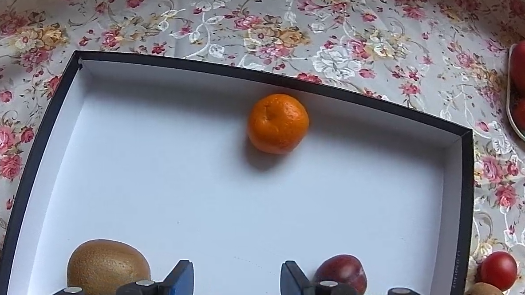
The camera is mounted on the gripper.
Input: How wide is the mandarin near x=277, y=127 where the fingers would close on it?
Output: Looks like 40 mm.
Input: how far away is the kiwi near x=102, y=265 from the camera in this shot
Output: The kiwi near x=102, y=265 sits about 187 mm away.
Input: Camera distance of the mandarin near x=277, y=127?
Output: Somewhere near 215 mm.
